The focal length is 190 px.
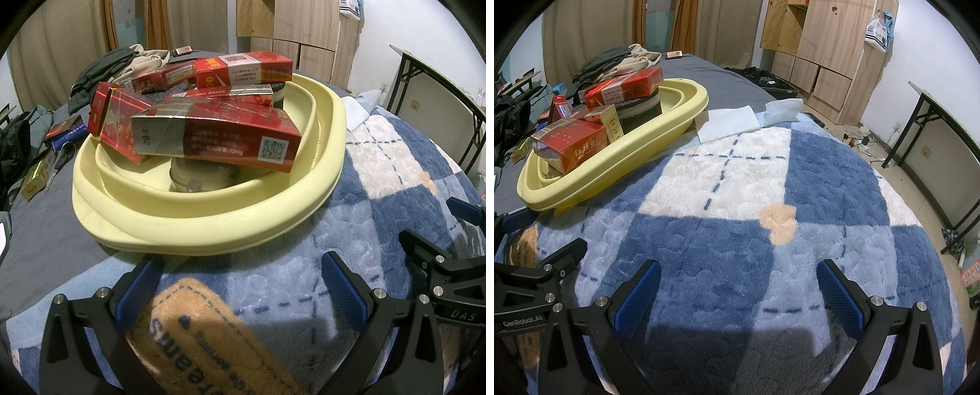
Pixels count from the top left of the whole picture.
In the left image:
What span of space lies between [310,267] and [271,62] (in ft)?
0.516

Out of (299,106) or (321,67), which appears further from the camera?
(321,67)

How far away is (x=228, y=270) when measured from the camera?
9.7 cm

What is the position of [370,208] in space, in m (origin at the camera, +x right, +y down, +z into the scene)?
(0.096, 0.007, 0.113)

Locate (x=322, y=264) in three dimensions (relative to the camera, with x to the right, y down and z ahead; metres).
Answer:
(0.047, 0.038, 0.095)

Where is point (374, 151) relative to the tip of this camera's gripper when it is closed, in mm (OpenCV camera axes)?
(136, -83, 18)

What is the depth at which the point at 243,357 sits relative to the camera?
6.7cm

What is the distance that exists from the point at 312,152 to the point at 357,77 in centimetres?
194.6

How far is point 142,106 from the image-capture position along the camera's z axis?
4.82 inches

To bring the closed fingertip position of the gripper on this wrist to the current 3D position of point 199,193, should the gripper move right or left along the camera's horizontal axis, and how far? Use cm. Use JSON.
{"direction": "left", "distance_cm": 2.1}

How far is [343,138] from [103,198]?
0.507 ft

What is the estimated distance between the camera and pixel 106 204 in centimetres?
8.5

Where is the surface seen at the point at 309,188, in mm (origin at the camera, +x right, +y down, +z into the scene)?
(33, -5, 85)

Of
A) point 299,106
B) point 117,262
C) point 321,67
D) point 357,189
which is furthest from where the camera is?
point 321,67

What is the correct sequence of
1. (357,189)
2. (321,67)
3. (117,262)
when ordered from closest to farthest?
1. (117,262)
2. (357,189)
3. (321,67)

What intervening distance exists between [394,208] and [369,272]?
0.200ft

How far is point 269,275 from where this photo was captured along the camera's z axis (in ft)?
0.311

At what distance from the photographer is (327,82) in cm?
126.0

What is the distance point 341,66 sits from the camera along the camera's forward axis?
3.771 ft

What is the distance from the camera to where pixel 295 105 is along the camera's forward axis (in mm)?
181

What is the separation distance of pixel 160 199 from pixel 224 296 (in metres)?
0.062

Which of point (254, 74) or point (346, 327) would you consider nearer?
point (346, 327)

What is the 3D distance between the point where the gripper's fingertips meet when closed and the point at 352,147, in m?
0.137

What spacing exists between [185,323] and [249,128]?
3.97 inches

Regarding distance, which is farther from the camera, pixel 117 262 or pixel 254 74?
pixel 254 74

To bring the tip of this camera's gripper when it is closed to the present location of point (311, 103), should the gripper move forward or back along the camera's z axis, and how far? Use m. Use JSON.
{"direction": "forward", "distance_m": 0.024}

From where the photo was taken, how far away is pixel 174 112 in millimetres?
79
